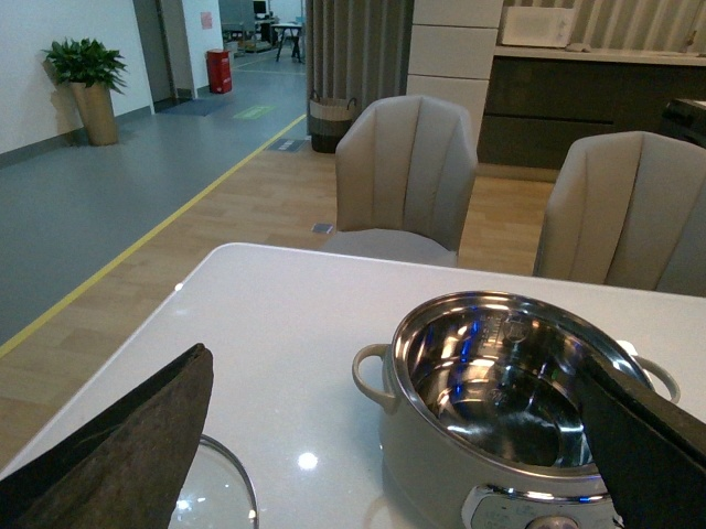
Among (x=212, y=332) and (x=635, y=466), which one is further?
(x=212, y=332)

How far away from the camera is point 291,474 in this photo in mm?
474

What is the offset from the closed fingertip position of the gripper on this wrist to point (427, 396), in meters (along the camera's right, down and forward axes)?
(0.075, 0.117, 0.388)

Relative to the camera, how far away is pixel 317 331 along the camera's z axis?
68.6cm

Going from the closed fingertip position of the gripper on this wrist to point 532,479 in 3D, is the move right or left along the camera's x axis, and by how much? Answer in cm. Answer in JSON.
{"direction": "right", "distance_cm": 11.8}

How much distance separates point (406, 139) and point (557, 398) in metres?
1.213

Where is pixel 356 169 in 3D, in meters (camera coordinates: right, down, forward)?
(0.016, -0.359, 1.537)

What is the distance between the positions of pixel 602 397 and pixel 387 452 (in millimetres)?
360

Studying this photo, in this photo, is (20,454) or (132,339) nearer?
(20,454)

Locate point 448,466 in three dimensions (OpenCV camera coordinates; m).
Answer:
(0.075, 0.152, 0.341)

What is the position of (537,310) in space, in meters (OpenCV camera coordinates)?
(0.209, 0.043, 0.495)

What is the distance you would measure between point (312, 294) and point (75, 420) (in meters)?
0.386

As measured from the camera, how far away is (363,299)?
0.762 m

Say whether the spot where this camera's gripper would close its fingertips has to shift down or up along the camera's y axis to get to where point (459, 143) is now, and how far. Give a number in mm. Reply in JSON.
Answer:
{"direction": "up", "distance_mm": 435}

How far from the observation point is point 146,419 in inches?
2.89

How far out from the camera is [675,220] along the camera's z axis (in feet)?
3.757

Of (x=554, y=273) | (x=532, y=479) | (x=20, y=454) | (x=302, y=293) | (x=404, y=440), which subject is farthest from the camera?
(x=554, y=273)

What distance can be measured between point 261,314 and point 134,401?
651mm

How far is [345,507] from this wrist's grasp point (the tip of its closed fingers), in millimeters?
407

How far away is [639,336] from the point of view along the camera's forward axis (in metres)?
0.702

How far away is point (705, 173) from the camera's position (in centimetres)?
109.2

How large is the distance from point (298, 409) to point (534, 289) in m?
0.501

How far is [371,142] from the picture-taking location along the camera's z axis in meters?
1.522

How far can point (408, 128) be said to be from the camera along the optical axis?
4.979ft

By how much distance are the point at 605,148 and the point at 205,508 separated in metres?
1.216

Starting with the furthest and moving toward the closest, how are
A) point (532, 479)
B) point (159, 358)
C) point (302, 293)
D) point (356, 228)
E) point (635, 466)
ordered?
point (356, 228) → point (302, 293) → point (159, 358) → point (532, 479) → point (635, 466)

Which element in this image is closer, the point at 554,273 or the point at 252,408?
the point at 252,408
